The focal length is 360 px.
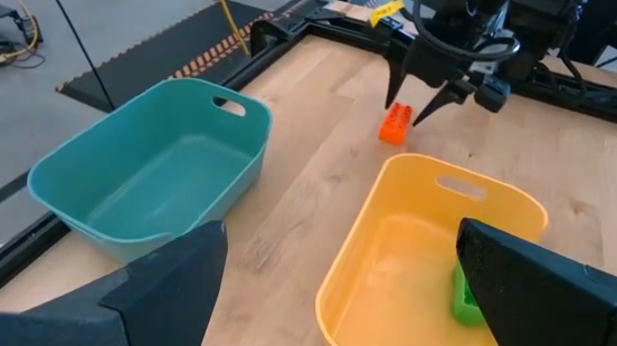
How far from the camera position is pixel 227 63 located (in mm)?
2184

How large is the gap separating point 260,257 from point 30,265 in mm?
208

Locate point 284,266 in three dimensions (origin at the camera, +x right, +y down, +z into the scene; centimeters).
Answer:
(-2.3, 8.9, 34.3)

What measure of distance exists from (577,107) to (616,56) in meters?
0.278

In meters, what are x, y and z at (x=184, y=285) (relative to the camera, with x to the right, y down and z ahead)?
(-0.027, 0.025, 0.079)

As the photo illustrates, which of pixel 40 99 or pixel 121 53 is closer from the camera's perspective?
pixel 40 99

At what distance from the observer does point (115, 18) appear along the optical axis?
8.271ft

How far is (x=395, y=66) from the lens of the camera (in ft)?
1.414

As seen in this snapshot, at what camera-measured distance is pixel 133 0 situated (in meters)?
2.745

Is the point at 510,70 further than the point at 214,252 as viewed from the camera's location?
Yes

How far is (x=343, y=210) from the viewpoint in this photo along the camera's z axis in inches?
15.53

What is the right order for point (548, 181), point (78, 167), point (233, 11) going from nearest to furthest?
point (78, 167)
point (548, 181)
point (233, 11)

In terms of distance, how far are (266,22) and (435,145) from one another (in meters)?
0.354

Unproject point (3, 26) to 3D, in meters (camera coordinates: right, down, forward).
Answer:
(-1.943, -0.938, 2.295)

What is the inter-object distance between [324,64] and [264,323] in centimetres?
43.7

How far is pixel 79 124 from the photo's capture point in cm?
171.8

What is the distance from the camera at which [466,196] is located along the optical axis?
1.126 ft

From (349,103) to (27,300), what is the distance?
43.2 centimetres

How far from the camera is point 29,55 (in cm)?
211.3

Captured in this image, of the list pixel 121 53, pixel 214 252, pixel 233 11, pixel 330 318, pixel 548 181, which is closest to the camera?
pixel 214 252

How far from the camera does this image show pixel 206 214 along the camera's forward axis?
12.48 inches

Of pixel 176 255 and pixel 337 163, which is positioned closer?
pixel 176 255

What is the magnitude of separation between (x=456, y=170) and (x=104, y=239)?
0.301 meters
